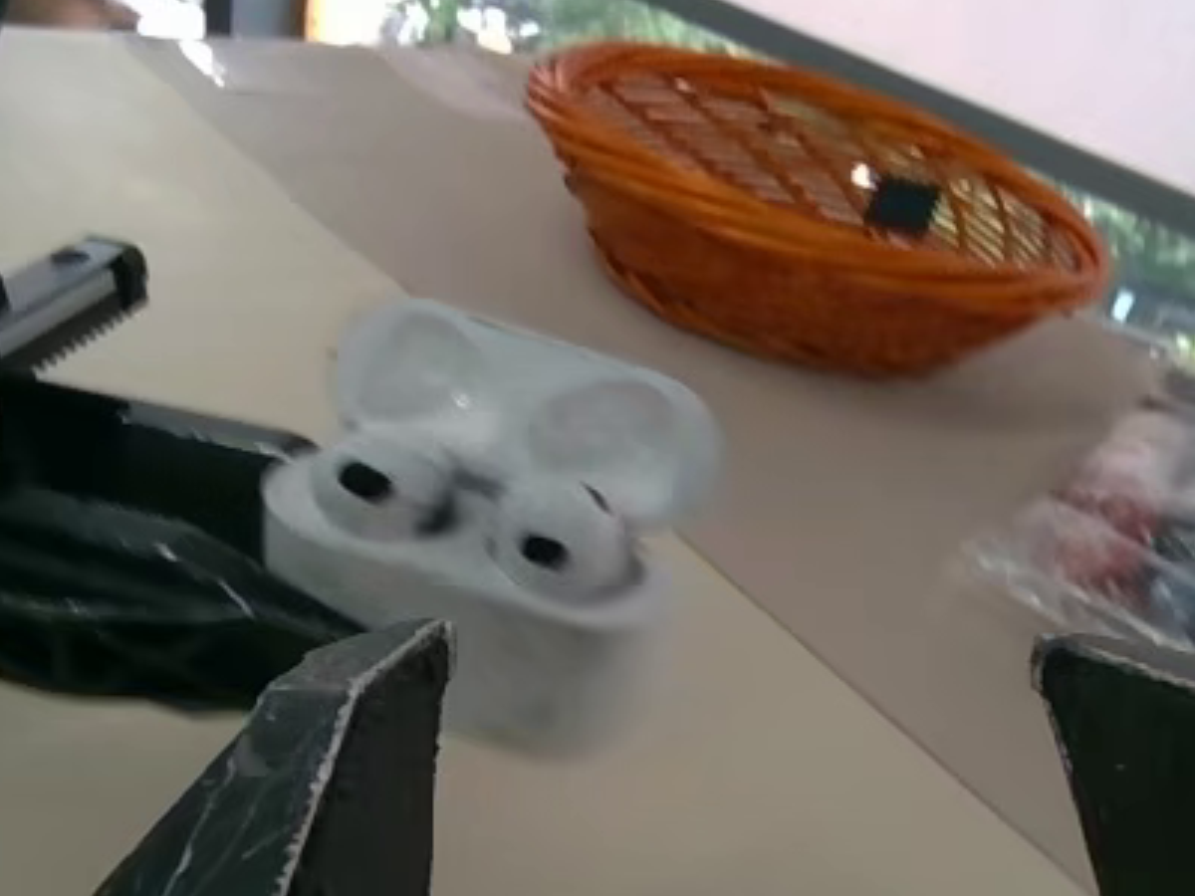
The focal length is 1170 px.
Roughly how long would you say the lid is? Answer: around 2.1 in
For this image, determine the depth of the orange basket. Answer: around 17.0 in
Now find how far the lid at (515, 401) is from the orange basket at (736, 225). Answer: around 11.6 in
